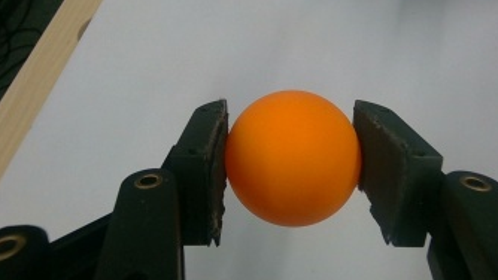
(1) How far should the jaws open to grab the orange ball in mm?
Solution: 33 millimetres.
